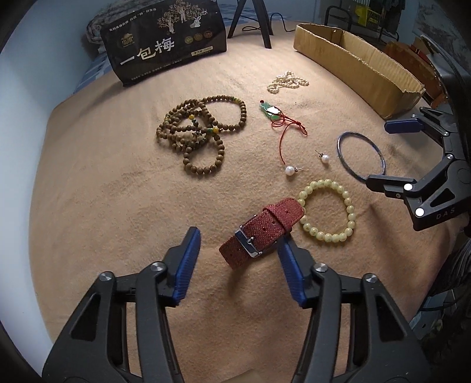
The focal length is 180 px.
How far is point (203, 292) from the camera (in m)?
0.130
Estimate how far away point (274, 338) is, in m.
0.107
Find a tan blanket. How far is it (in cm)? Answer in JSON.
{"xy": [115, 198], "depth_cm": 17.0}
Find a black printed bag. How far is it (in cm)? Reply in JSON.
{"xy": [190, 39], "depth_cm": 26.3}
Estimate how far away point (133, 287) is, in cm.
6.5
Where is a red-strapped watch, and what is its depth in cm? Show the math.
Pixel: (257, 236)
Opposite edges: (251, 218), (273, 245)
Size in the image = √((273 - 251)² + (245 - 218)²) = 35 px
Real size ≈ 2.0 cm
Depth = focal length · real size / size in the image = 180 · 2.0 / 35 = 10.3 cm
